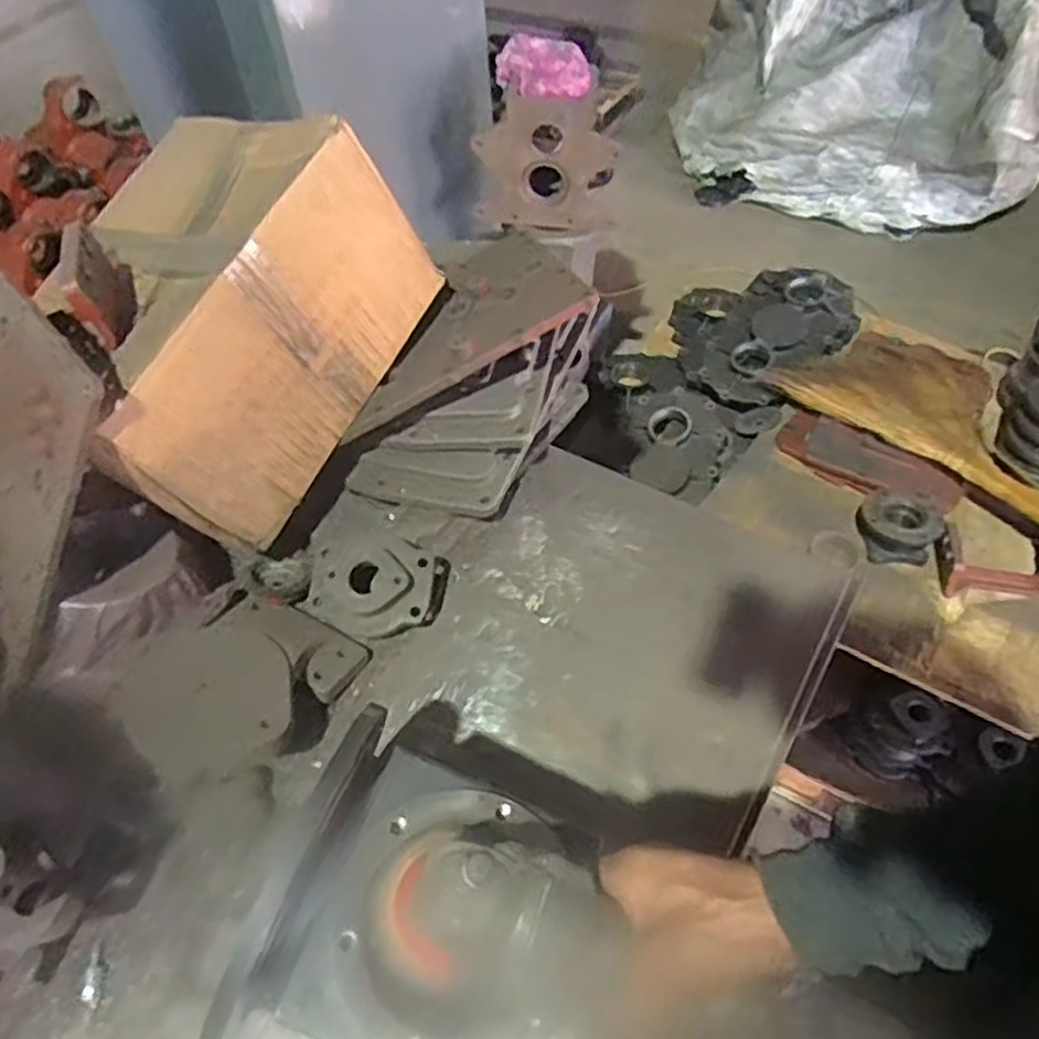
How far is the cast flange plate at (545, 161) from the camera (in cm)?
133.4
